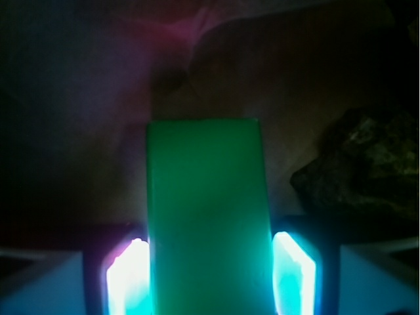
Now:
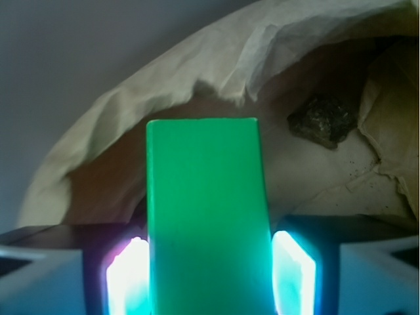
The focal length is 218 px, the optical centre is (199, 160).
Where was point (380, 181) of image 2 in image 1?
out of view
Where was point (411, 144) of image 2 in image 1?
out of view
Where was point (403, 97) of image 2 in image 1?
out of view
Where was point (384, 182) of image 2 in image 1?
out of view
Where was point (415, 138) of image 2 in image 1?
out of view
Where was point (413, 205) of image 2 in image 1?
out of view
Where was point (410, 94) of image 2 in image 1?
out of view
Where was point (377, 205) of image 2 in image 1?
out of view
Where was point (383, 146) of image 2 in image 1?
out of view
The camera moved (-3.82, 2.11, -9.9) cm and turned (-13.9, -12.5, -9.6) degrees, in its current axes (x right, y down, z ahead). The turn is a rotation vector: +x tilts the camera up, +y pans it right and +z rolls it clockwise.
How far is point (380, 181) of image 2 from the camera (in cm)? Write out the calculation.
Same point in image 1: out of view, so can't triangulate
Depth by eye ≈ 13.1 cm
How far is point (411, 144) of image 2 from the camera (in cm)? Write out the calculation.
Same point in image 1: out of view, so can't triangulate
Depth by eye ≈ 12.5 cm
